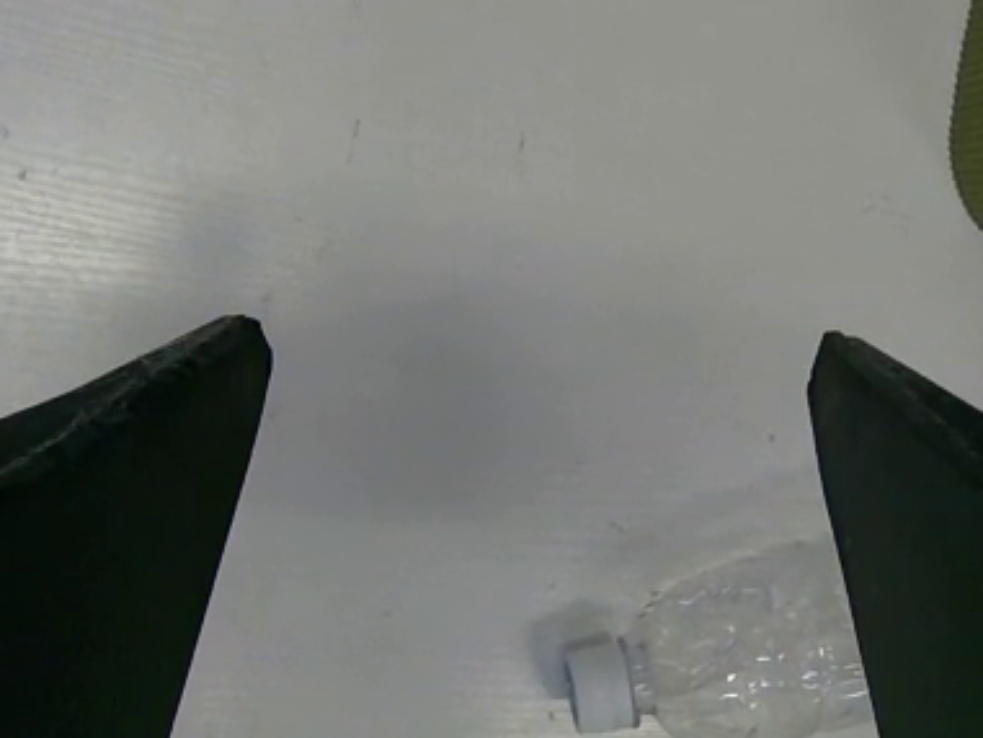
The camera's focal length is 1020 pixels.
From where the picture was taken, the bottle at (739, 659) is about 41 cm away.
The bottle at (739, 659) lies to the gripper's right.
